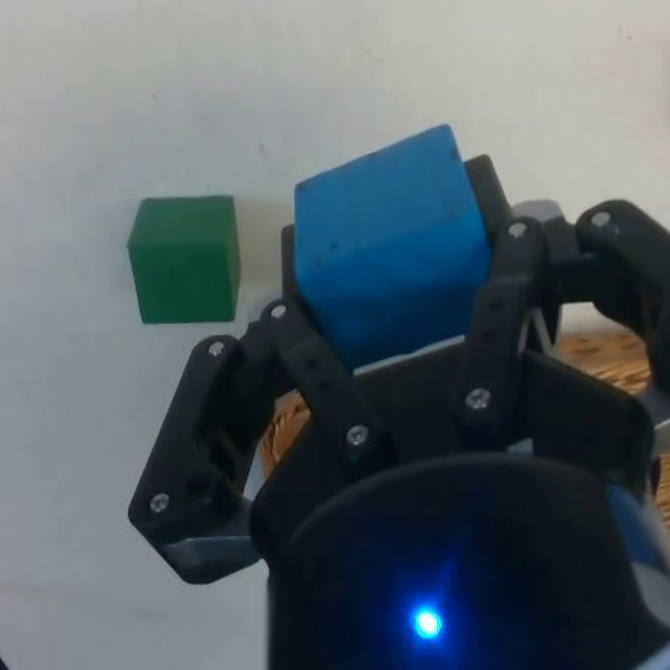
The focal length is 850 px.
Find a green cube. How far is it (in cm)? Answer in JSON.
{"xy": [184, 240], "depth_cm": 41.9}
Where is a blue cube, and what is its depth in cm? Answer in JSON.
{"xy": [398, 293], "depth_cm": 18.4}
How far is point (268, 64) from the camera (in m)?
0.409
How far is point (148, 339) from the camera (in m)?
0.514
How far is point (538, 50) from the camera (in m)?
0.402
